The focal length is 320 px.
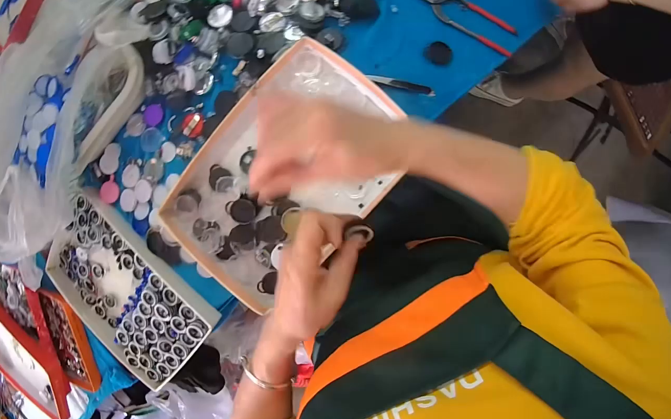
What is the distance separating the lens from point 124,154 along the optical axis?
384mm

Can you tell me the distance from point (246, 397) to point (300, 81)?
0.37m

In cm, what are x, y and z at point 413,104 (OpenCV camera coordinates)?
(9.6, -12.9, 37.3)

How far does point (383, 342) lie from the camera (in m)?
0.26

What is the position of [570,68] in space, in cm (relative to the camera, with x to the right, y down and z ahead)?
(51.9, -31.4, 51.4)

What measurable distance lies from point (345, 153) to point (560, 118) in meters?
1.04

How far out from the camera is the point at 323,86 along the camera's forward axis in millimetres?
368

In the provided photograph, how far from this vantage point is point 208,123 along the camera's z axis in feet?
1.24

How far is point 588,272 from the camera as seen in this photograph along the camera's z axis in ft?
0.65

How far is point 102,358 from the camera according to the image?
0.43 metres

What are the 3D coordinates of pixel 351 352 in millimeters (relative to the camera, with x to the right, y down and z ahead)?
(16, 128, 269)

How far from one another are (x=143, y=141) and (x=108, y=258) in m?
0.19

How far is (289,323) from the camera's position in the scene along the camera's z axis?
26.1 centimetres

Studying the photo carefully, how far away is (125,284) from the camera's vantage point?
40.0cm

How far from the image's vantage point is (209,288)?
1.340 ft

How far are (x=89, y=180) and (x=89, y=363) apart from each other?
0.34 m
